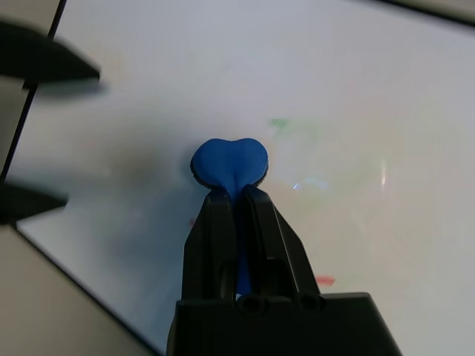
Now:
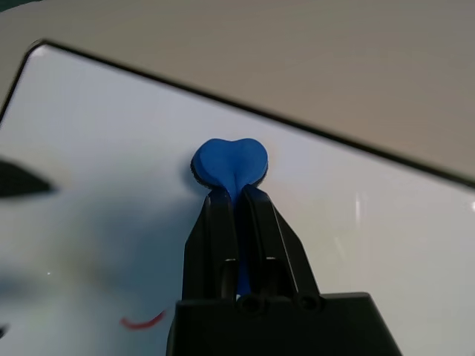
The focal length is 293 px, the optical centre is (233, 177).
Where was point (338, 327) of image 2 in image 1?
on the gripper
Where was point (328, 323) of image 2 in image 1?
on the gripper
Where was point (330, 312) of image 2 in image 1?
on the gripper
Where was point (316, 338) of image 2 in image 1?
on the gripper
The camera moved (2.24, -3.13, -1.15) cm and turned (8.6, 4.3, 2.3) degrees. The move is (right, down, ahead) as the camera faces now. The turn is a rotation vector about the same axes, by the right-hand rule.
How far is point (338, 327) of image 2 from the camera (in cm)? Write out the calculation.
In image 1: it moves with the camera, so can't triangulate
Depth by eye ≈ 6.2 cm
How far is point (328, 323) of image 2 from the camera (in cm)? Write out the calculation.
In image 1: it moves with the camera, so can't triangulate
Depth by eye ≈ 6.2 cm
